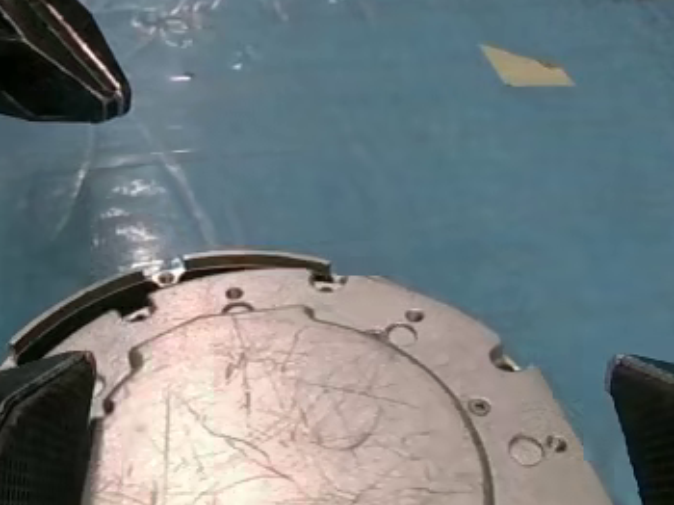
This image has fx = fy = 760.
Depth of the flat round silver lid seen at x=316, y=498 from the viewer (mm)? ~89 mm
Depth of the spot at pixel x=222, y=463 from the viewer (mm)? ~92 mm
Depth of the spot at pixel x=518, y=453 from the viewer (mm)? ~102 mm
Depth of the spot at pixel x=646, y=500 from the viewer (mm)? ~94 mm
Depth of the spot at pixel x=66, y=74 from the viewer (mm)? ~136 mm
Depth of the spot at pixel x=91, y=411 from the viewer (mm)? ~99 mm
